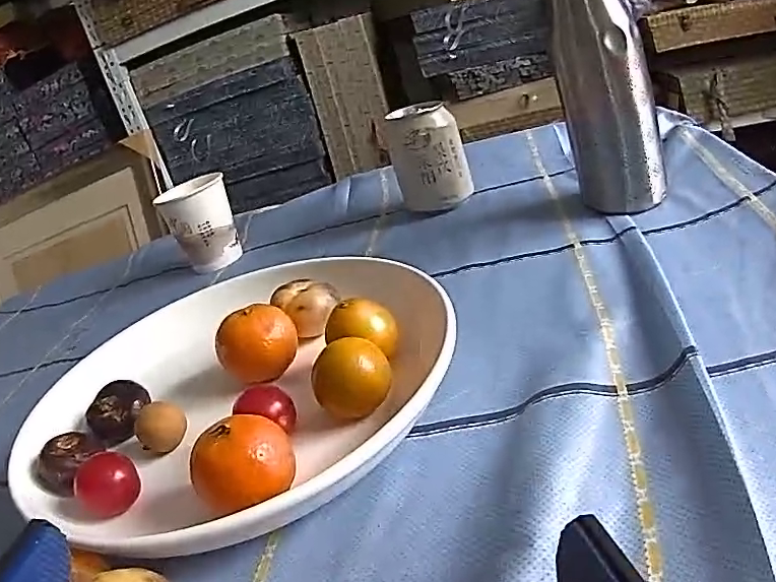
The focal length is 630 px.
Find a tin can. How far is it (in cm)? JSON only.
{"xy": [422, 136], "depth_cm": 49.5}
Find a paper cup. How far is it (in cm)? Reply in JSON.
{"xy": [196, 209], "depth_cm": 57.1}
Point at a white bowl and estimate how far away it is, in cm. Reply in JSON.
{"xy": [168, 351], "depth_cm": 42.4}
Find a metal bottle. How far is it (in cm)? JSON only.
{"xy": [596, 49], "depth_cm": 36.2}
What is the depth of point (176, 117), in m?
1.41
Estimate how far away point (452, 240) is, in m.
0.47
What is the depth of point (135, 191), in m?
1.41
